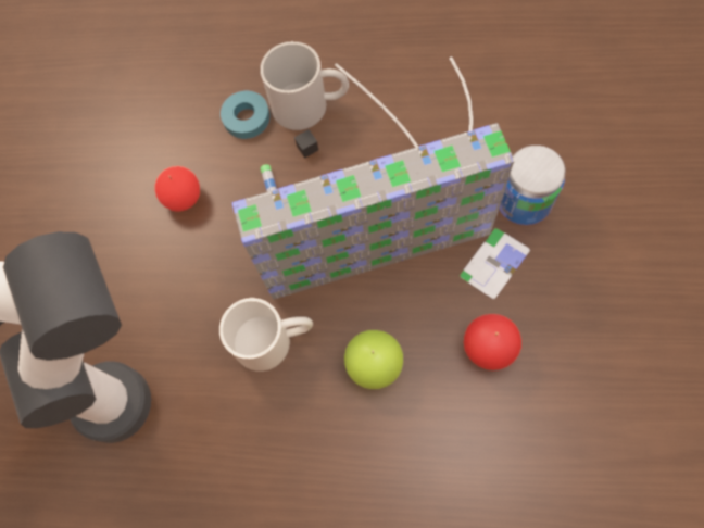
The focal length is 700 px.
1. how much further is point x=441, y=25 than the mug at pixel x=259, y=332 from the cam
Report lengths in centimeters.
15.7
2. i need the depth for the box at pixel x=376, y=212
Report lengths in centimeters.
77.7
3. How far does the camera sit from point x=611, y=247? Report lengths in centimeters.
93.9
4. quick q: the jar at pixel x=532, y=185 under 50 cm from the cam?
No
